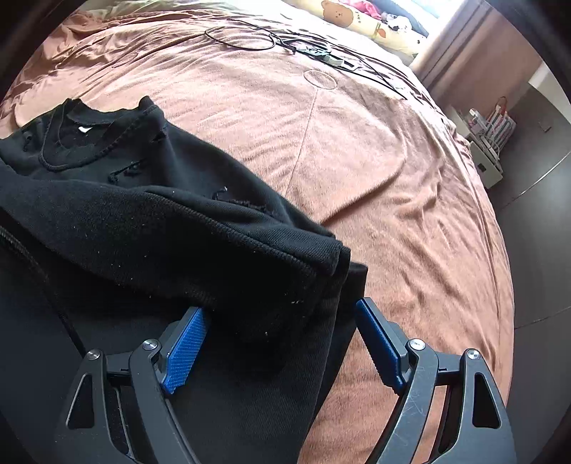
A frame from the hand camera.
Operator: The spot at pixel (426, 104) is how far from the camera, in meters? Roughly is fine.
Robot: 0.46 m.
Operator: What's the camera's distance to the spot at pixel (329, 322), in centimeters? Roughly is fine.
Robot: About 13 cm from the camera.
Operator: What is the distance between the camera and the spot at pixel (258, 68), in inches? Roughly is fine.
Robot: Maybe 11 in.
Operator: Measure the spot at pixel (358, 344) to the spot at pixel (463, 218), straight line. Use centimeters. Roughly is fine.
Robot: 28 cm or so.
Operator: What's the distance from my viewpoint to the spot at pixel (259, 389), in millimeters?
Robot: 117 mm, roughly.
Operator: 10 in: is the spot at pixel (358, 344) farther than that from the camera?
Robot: No
